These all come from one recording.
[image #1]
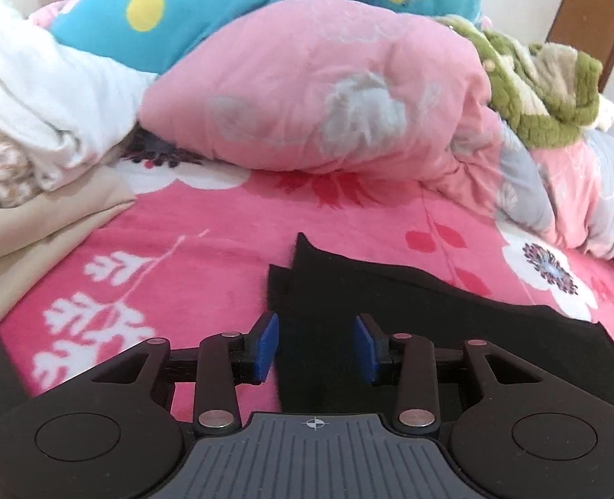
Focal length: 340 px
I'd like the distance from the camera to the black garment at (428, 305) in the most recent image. About 280mm.
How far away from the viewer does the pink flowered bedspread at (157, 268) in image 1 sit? About 218mm.
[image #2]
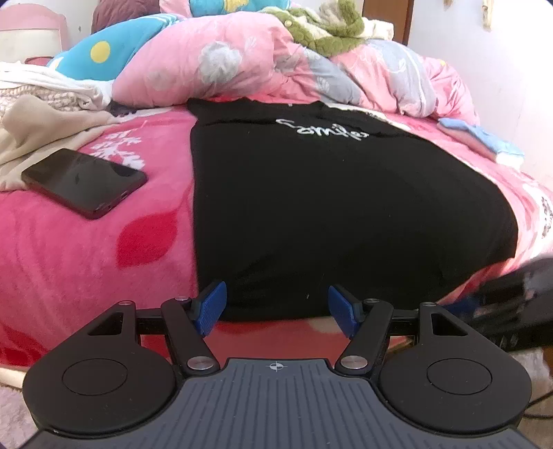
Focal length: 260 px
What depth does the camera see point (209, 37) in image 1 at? About 302mm.
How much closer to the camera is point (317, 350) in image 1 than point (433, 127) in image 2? 549mm.
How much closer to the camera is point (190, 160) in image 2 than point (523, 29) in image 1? 1601mm.
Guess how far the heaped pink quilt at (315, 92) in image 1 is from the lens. About 301mm.
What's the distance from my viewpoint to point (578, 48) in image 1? About 1487mm.
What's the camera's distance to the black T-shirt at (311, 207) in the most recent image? About 207mm.
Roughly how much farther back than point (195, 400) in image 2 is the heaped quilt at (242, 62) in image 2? About 419mm.
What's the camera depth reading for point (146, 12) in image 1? About 299mm.
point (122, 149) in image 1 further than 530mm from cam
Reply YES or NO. NO.
